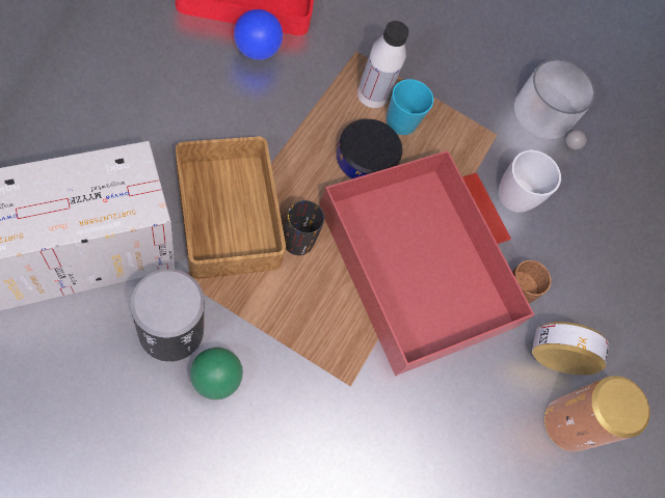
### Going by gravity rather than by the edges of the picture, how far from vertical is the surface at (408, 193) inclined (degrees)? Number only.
90

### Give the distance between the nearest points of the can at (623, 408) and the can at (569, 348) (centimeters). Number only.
2.6

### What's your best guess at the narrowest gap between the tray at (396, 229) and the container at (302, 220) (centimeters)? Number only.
2.3

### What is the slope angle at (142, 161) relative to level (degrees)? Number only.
0

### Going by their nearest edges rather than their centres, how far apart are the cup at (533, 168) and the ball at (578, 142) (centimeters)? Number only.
8.6

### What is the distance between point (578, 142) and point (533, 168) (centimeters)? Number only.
9.6

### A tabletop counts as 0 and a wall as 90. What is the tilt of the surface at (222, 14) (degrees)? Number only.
90

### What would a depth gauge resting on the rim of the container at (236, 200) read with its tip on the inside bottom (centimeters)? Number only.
4.5

